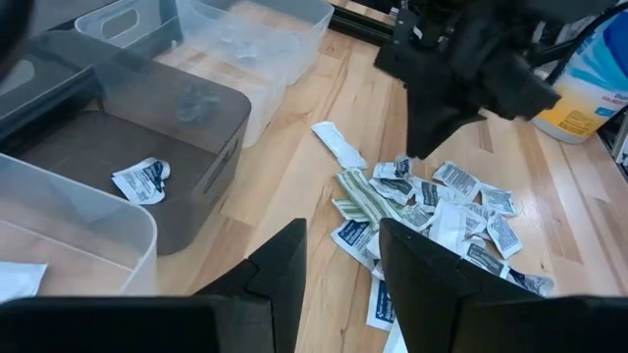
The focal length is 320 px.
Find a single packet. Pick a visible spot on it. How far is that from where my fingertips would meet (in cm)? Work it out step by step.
Where the fingertips would meet: at (345, 235), depth ≈ 11.0 cm
Single packet: at (142, 181), depth ≈ 27.9 cm
Forward = object depth − fingertip depth = 27.9 − 11.0 = 16.9 cm
Right of the fingertips ≈ -16.3 cm
Down from the fingertips ≈ -1.7 cm
Total distance = √(forward² + right² + down²) = √(16.9² + (-16.3)² + (-1.7)²) = 23.5 cm
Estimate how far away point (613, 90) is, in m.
0.467
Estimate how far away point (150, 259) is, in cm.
18.2
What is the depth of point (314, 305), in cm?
26.1
